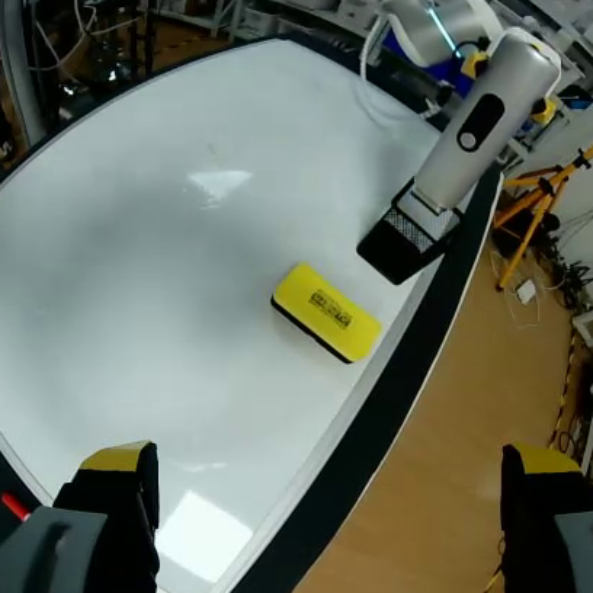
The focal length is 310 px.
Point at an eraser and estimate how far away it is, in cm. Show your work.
Position in the image: (327, 310)
Edge pixels: (283, 279), (373, 351)
Span in the image = √((373 - 283)² + (351 - 279)²) = 115 px
True span ≈ 11.4 cm
Distance from the camera = focal length · true span / span in the image = 310 · 11.4 / 115 = 30.7 cm
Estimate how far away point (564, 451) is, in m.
1.492
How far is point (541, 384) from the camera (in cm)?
156.1
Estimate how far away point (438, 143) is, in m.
0.235
